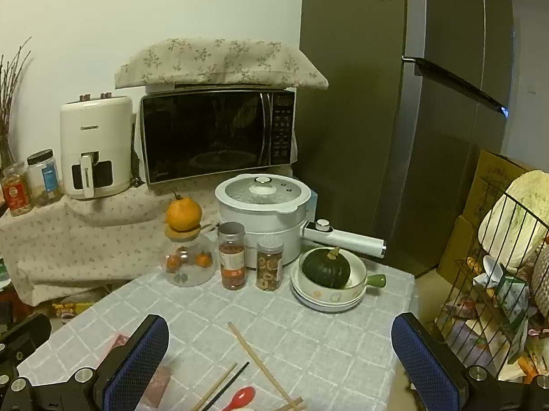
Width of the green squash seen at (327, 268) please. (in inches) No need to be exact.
4 inches
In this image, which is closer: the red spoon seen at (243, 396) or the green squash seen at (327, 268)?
the red spoon
